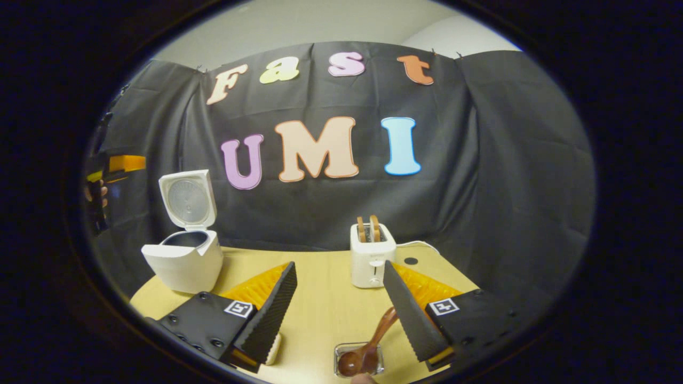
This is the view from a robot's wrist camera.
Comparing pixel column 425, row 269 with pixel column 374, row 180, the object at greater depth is pixel column 374, row 180.
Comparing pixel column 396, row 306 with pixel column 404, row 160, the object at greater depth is pixel column 404, row 160.
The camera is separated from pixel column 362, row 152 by 73.3 cm.
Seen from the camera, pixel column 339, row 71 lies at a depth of 66.1 cm.
